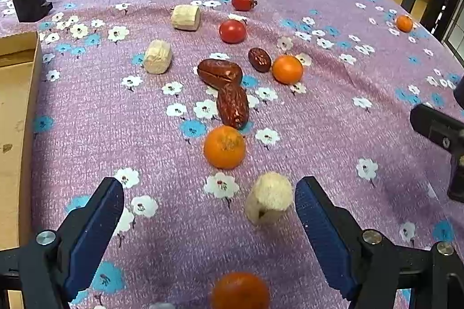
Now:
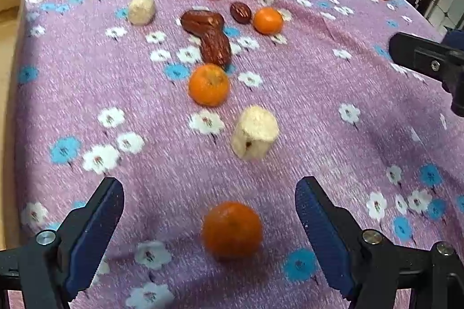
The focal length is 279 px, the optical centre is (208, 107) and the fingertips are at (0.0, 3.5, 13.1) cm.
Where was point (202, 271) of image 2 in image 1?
out of view
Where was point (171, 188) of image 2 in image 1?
[183, 253]
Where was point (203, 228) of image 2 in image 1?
[213, 293]
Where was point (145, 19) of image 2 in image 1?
[161, 68]
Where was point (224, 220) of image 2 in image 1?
[232, 290]
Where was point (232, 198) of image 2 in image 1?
[243, 264]
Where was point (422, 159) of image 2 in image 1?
[437, 216]
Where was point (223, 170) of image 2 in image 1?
[235, 235]
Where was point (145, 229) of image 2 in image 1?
[156, 291]
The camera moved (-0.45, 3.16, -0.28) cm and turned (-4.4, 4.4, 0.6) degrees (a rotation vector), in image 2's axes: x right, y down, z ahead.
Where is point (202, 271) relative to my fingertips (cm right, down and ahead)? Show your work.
Same point in image 1: out of view, so can't triangulate
Estimated depth ≈ 14.0 cm
Right of the camera ≈ -0.4 cm
Down from the camera ≈ 9.4 cm
Offset = (right, down, depth) − fingertips = (-0.4, 9.4, 14.0) − (0.0, 3.5, 13.1) = (-0.4, 5.9, 0.9) cm
Between the fingers? no
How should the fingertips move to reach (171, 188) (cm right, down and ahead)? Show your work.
Same point in image 1: (183, 253)
Lens distortion: too large to triangulate
Estimated depth ≈ 17.4 cm
Right of the camera ≈ -2.4 cm
Down from the camera ≈ 5.3 cm
Offset = (right, down, depth) − fingertips = (-2.4, 5.3, 17.4) − (0.0, 3.5, 13.1) = (-2.4, 1.8, 4.3) cm
Between the fingers? no
